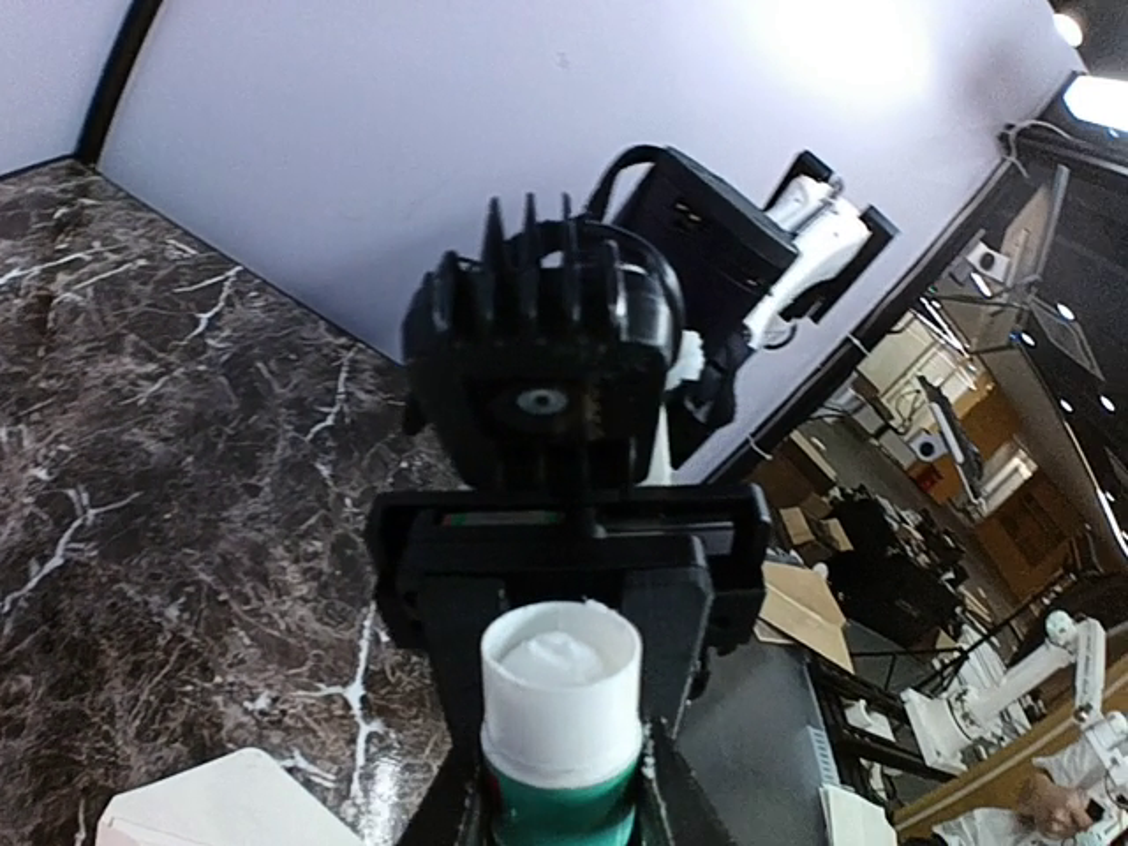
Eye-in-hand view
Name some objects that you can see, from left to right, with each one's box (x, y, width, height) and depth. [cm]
cardboard box: [756, 562, 97, 111], 86.2 cm
cardboard box: [779, 508, 74, 58], 335.1 cm
cardboard box: [779, 432, 58, 63], 358.1 cm
computer monitor: [918, 375, 65, 127], 60.8 cm

